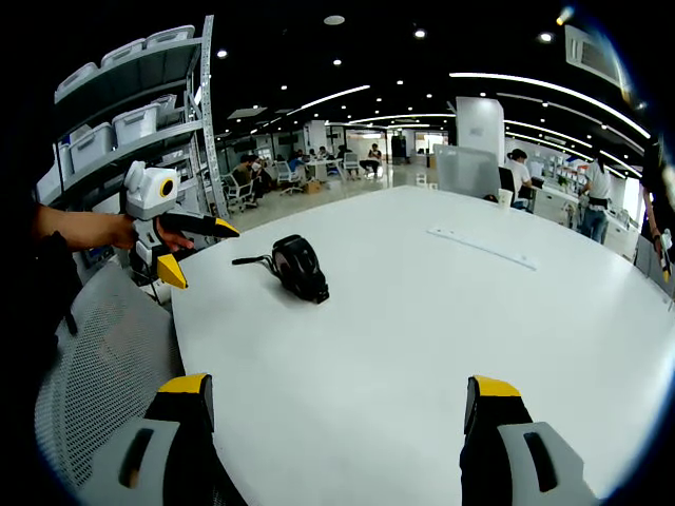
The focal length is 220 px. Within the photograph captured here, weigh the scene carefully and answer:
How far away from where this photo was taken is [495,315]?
0.806 ft

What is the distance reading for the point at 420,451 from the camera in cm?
12.9

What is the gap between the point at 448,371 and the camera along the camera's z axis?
7.59 inches

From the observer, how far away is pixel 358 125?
499.7cm

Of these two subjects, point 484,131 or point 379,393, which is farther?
point 484,131

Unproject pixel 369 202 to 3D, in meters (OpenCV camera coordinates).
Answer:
(0.106, -0.243, 0.791)

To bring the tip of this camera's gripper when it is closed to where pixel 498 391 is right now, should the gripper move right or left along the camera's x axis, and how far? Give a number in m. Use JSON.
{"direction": "right", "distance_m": 0.070}

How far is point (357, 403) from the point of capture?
7.07 inches

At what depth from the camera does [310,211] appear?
786 mm

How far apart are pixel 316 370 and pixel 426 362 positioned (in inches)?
4.54

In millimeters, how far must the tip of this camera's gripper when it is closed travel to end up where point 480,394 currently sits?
78

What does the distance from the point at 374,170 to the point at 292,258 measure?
17.009ft

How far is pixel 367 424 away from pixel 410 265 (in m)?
0.28

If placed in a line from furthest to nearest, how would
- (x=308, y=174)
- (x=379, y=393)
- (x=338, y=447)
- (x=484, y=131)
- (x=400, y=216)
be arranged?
1. (x=308, y=174)
2. (x=484, y=131)
3. (x=400, y=216)
4. (x=379, y=393)
5. (x=338, y=447)

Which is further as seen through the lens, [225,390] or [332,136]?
[332,136]

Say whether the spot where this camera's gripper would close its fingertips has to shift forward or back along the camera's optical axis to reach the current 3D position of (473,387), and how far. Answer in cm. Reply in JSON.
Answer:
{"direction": "back", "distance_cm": 3.9}

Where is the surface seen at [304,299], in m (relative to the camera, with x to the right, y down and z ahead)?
(-0.055, 0.047, 0.333)

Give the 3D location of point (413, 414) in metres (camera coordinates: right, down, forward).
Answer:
(0.065, 0.130, 0.161)

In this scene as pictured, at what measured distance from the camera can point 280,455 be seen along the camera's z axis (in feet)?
0.44

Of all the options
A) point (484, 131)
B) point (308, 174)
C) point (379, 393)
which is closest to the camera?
point (379, 393)

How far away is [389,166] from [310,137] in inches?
86.77

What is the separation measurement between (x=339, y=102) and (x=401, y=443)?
6.22 m

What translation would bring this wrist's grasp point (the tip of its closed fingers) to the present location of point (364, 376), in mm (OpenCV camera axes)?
(20, 46, 79)

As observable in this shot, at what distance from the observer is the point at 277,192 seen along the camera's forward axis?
4849 millimetres

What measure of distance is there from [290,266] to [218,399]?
208 mm

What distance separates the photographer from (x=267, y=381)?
205 millimetres

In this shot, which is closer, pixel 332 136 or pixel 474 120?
pixel 474 120
